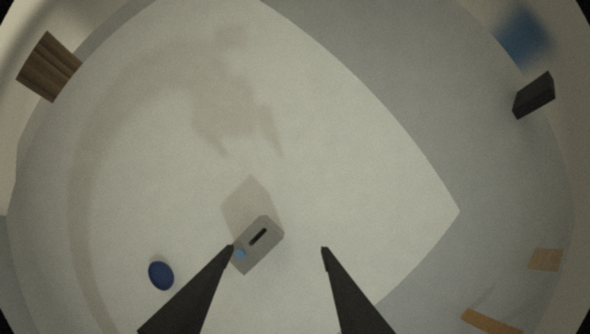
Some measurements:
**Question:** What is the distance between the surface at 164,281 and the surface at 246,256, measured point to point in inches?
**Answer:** 7.3 in.

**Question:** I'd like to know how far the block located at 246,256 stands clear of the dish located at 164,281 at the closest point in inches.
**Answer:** 4.8 in.

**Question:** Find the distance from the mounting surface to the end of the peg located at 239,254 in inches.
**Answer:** 0.4 in.

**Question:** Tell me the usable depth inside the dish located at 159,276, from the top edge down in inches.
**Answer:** 0.3 in.

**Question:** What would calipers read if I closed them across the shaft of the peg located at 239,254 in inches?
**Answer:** 0.4 in.

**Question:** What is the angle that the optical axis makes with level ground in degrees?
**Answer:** 78 degrees.

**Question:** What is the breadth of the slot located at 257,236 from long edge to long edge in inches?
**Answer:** 0.2 in.

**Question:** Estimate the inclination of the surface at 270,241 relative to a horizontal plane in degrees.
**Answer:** 0 degrees.

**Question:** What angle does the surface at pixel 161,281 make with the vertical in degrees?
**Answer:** 89 degrees.

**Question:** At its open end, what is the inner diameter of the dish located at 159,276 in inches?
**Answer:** 1.9 in.

